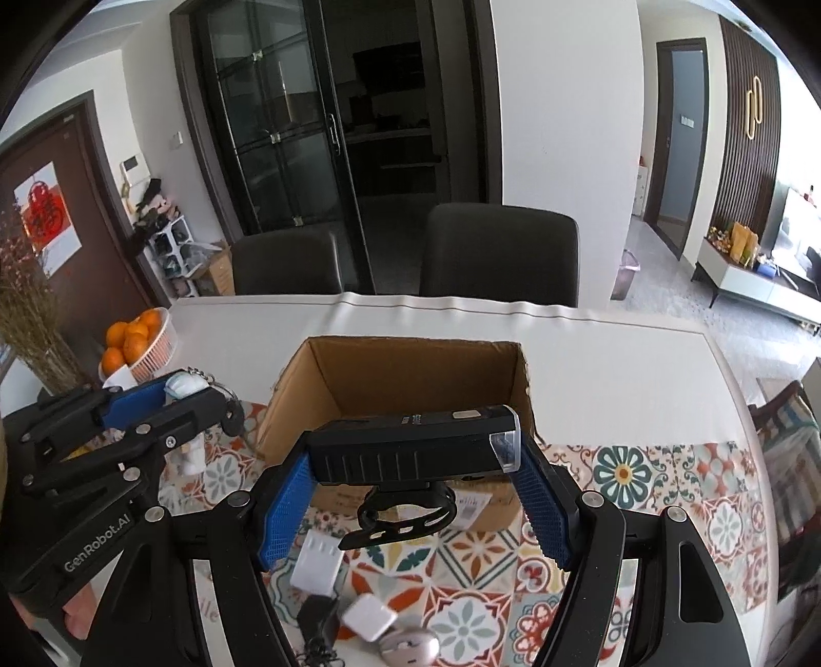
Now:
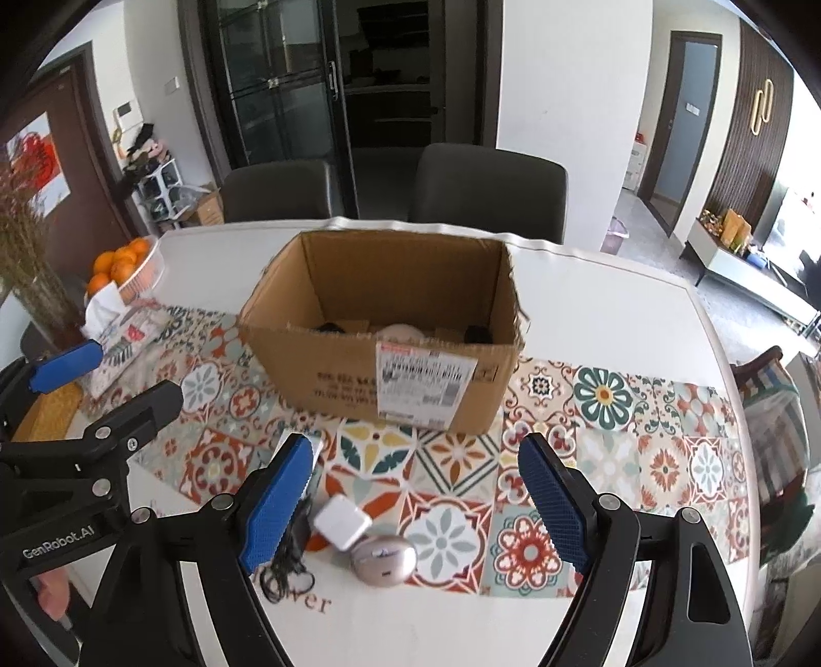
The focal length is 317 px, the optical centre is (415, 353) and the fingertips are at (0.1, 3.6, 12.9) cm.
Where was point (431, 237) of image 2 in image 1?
[445, 344]
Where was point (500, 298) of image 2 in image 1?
[517, 399]
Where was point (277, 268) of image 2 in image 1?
[288, 380]
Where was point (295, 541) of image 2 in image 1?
[326, 639]
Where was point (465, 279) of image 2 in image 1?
[480, 380]
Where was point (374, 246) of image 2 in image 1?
[385, 352]
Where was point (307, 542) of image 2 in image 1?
[337, 633]
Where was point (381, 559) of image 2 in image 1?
[407, 649]
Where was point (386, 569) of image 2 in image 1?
[412, 657]
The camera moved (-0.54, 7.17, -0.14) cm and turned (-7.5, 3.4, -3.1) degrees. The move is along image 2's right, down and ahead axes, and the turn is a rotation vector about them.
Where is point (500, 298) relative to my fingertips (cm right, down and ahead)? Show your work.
Match in image 1: (517, 399)
Lens distortion: too large to triangulate
Depth ≈ 31.8 cm
Right of the camera ≈ 8.9 cm
Down from the camera ≈ -5.7 cm
Offset = (right, down, depth) − fingertips = (8.9, -5.7, 31.8) − (0.1, 3.6, 12.9) = (8.8, -9.3, 18.9) cm
If I closed now, would that point be between the fingertips? no
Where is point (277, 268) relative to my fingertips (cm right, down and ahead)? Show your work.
Match in image 1: (288, 380)
Lens distortion: too large to triangulate
Depth ≈ 30.4 cm
Right of the camera ≈ -14.6 cm
Down from the camera ≈ -9.0 cm
Offset = (right, down, depth) − fingertips = (-14.6, -9.0, 30.4) − (0.1, 3.6, 12.9) = (-14.7, -12.6, 17.5) cm
If I closed now, would that point be between the fingertips? no
